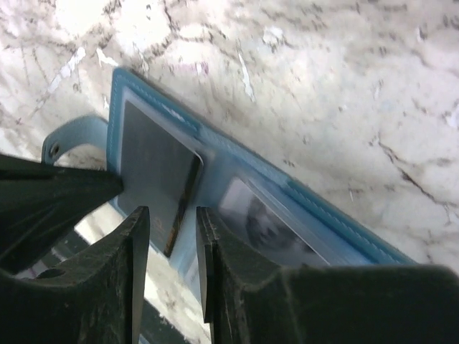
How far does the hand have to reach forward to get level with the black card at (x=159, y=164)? About 2.8cm, forward only.
